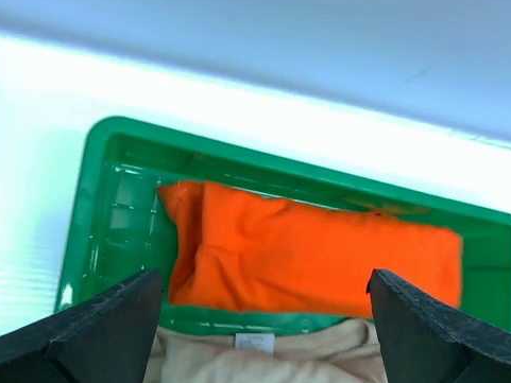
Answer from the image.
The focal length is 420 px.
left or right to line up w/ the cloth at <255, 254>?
left
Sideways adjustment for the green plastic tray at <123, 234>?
left: 10.8 centimetres
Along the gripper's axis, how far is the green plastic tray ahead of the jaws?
approximately 10.6 centimetres
